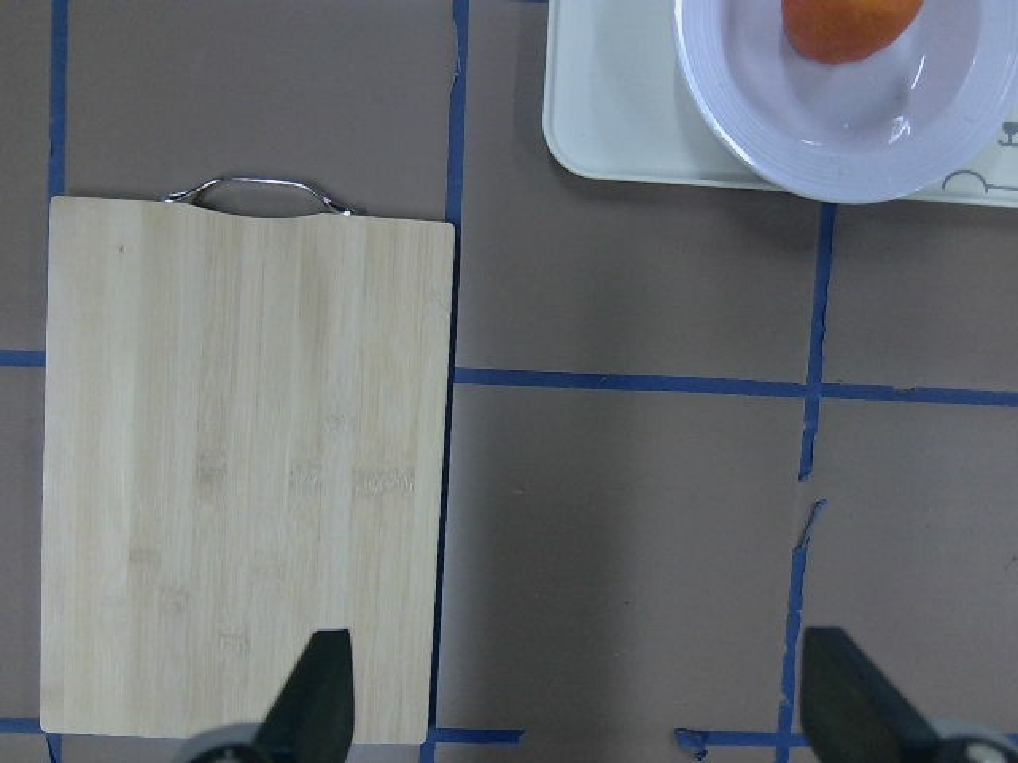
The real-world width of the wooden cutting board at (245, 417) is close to 24 cm.
